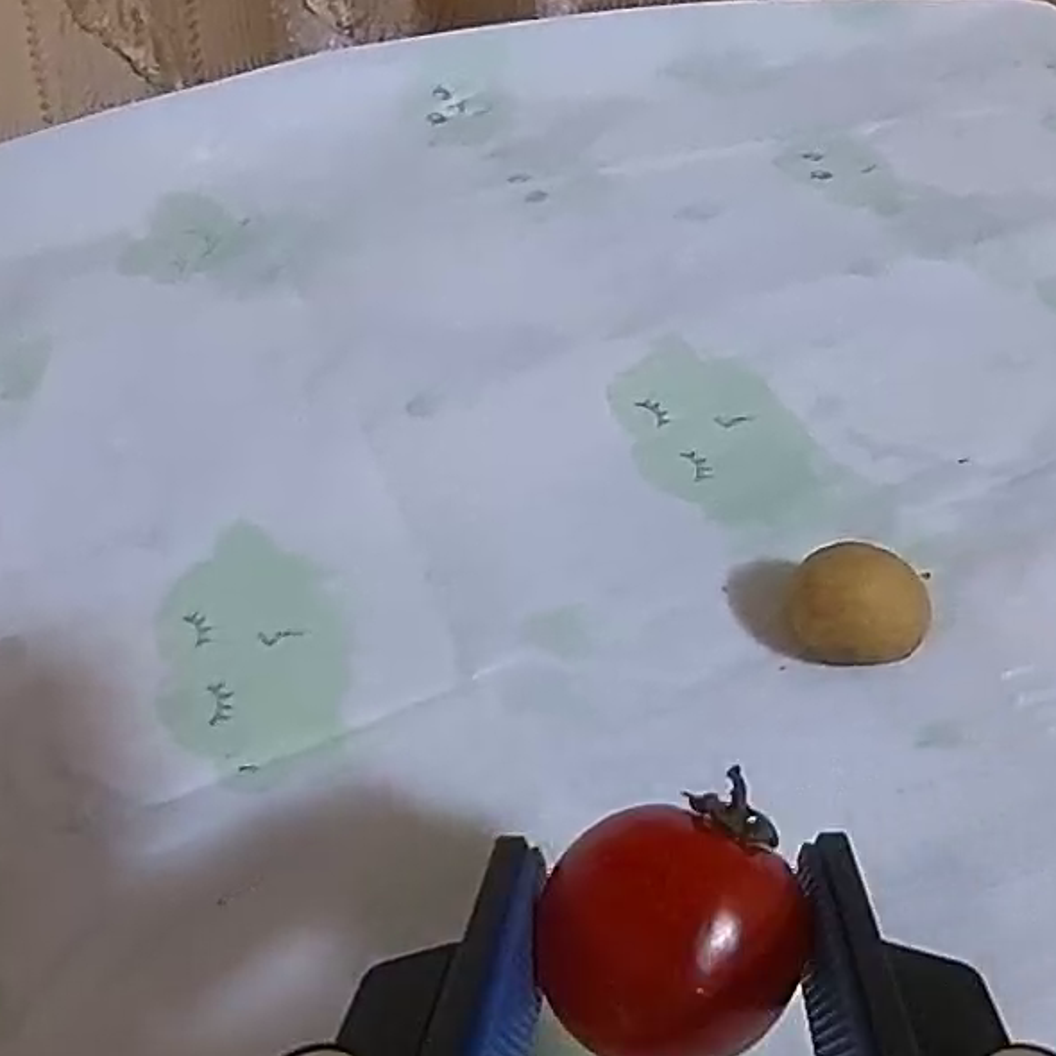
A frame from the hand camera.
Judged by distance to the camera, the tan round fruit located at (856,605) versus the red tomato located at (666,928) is farther.
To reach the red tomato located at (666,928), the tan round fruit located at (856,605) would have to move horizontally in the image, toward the left.
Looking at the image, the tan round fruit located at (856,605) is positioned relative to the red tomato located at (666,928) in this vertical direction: up.
